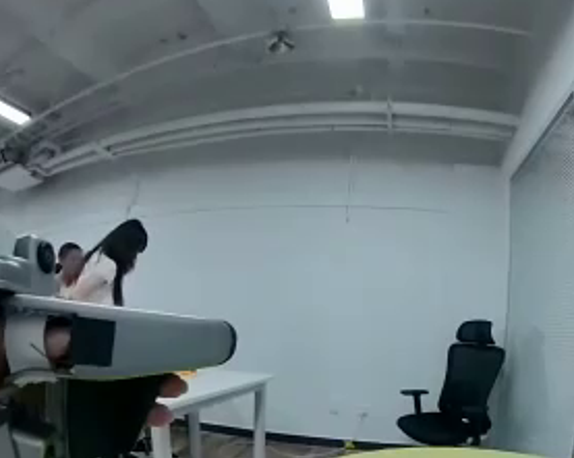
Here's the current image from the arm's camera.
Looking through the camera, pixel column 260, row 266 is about 305.8 centimetres away.
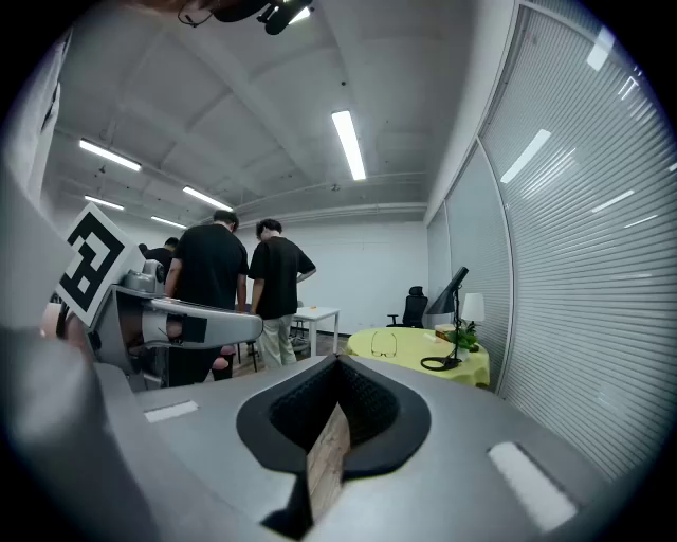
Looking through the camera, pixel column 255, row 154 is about 270.6 centimetres away.
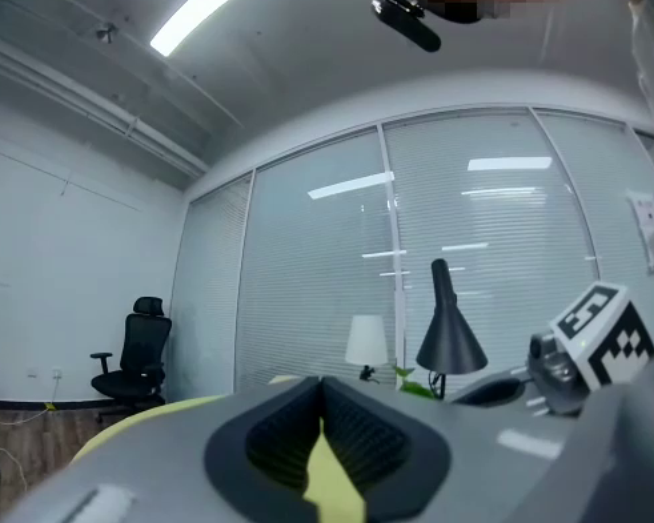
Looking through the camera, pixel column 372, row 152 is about 126.7 centimetres away.
